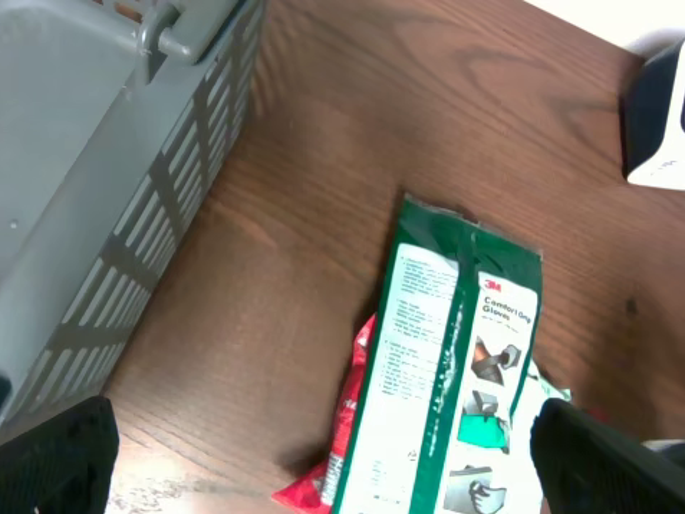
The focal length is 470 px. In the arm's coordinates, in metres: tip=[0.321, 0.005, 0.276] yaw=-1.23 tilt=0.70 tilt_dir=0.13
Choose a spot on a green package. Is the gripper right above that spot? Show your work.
Green package: at (427, 467)
Going straight down, the gripper lands at: (254, 380)
Offset right in the image ≈ 0.122 m
Offset up in the image ≈ -0.058 m
Image right, in the arm's axes = (cos(yaw), sin(yaw)) = (cos(-1.23), sin(-1.23)) = (0.334, -0.942)
Image up, in the arm's axes = (-sin(yaw), cos(yaw)) = (0.942, 0.334)
Move = offset right × image right + offset up × image up = 0.122 × (0.334, -0.942) + (-0.058) × (0.942, 0.334) = (-0.014, -0.134) m
Target = tip + move = (0.321, 0.005) + (-0.014, -0.134) = (0.307, -0.129) m
Distance to move = √((-0.014)² + (-0.134)²) = 0.135 m
Lined up (within 0.02 m)? 0.135 ≥ 0.02, so no
